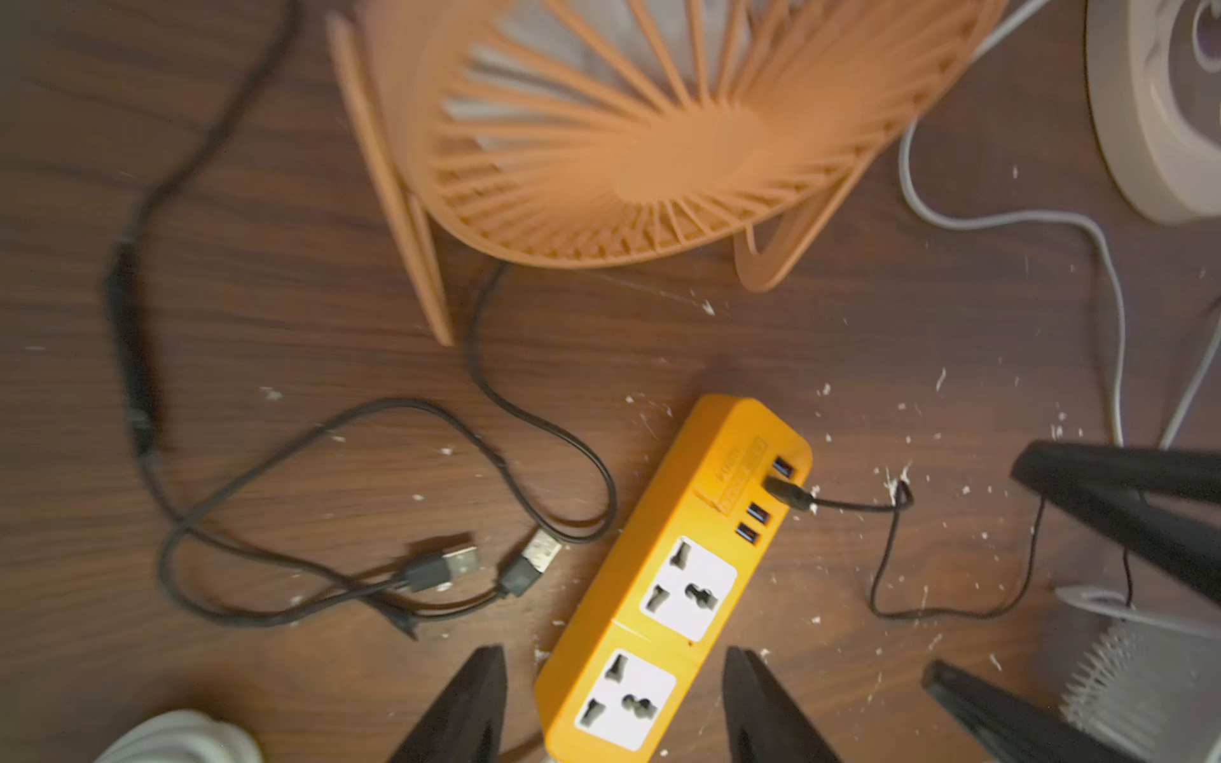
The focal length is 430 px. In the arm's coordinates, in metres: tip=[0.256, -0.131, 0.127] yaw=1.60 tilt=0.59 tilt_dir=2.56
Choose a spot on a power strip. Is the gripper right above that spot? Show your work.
Power strip: pixel (661, 582)
Spot straight below the gripper: (526, 525)
Offset right in the image ~ 0.051 m
Offset up in the image ~ -0.020 m
Image right, in the arm's axes = (cos(yaw), sin(yaw)) = (cos(1.60), sin(1.60)) = (-0.029, 1.000)
Image up, in the arm's axes = (-sin(yaw), cos(yaw)) = (-1.000, -0.029)
Move = offset right * image right + offset up * image up = 0.051 * (-0.029, 1.000) + (-0.020) * (-1.000, -0.029) = (0.019, 0.052) m
New position = tip + move = (0.256, -0.131) + (0.019, 0.052) = (0.275, -0.079) m
Distance to move = sqrt(0.019**2 + 0.052**2) = 0.055 m
Lined up (within 0.02 m)? 0.055 >= 0.02, so no
